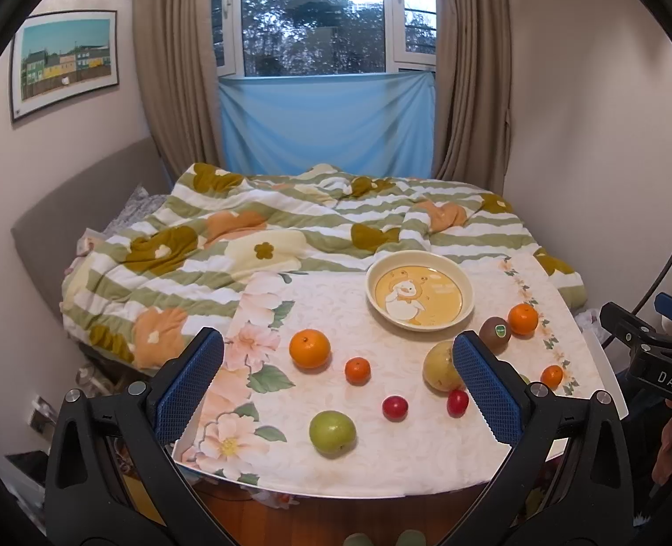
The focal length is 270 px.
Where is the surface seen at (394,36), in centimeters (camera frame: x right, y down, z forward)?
(33.1, -133.2, 108.0)

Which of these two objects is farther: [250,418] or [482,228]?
[482,228]

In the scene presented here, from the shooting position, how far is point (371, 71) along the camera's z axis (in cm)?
123.9

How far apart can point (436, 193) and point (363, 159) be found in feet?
1.87

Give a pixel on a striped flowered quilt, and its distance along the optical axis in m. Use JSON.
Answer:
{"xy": [271, 230], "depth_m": 0.936}

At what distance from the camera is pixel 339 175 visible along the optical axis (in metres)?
1.34

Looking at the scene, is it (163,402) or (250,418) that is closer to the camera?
(163,402)

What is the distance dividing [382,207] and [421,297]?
0.74 meters

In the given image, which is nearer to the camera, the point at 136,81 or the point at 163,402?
the point at 163,402

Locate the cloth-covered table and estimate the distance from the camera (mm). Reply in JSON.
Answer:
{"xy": [298, 464], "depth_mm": 271}

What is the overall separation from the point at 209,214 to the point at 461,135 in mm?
1367

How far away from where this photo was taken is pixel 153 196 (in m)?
1.22

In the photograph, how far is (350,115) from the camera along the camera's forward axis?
1.40m

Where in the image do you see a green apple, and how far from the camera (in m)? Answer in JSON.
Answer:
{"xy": [332, 433], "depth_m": 0.265}

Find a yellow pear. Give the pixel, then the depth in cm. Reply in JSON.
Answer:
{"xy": [439, 372], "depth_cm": 31.6}

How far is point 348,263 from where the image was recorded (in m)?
0.87

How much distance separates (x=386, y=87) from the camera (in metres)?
1.29

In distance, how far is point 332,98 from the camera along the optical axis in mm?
1341

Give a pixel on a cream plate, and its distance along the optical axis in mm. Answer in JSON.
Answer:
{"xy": [420, 290], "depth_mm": 490}

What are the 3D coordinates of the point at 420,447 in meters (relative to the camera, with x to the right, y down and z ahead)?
(0.104, 0.222, 0.279)

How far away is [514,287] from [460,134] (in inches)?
46.16

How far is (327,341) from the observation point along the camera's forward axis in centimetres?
38.2
